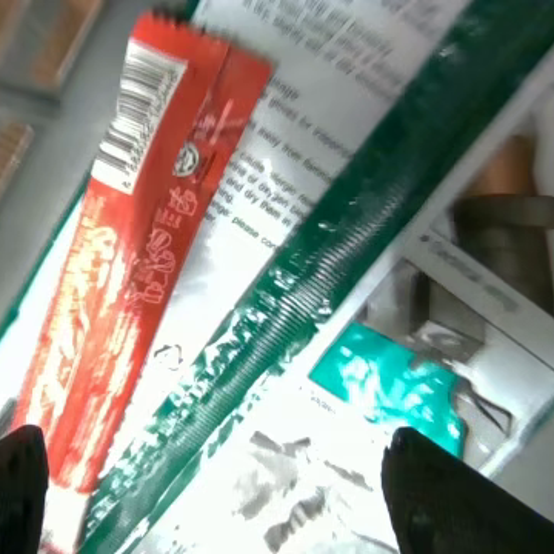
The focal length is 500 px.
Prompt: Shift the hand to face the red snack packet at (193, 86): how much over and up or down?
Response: 0.3 centimeters left, 6.1 centimeters up

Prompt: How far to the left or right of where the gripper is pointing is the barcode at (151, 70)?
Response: 1.3 centimeters left

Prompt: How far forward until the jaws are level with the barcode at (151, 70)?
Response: about 5.2 centimeters

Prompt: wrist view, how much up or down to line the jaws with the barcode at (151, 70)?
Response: 6.5 centimeters up

